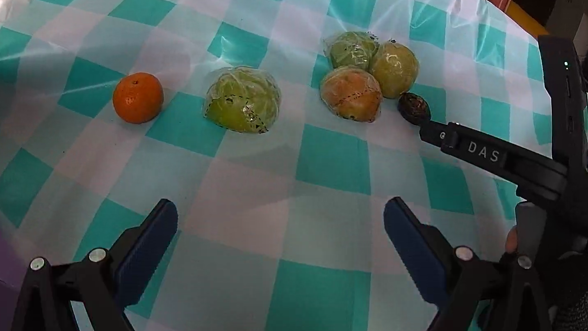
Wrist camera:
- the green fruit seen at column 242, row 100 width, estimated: 5.5 cm
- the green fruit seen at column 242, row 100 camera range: 17.7 cm
